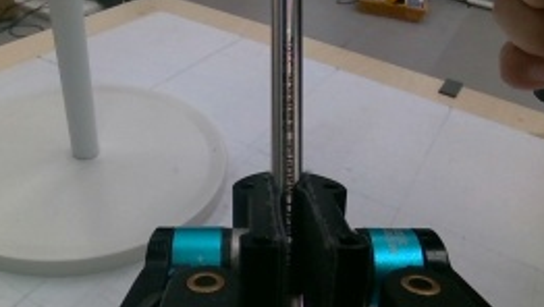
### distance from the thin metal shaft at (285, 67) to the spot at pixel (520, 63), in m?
0.113 m.

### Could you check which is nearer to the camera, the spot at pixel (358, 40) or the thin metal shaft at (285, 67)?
The thin metal shaft at (285, 67).

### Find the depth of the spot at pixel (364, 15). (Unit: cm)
278.1 cm.

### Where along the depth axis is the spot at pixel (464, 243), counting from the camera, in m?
0.317 m.

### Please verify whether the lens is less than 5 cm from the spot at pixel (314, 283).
No.

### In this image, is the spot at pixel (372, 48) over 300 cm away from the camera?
No.

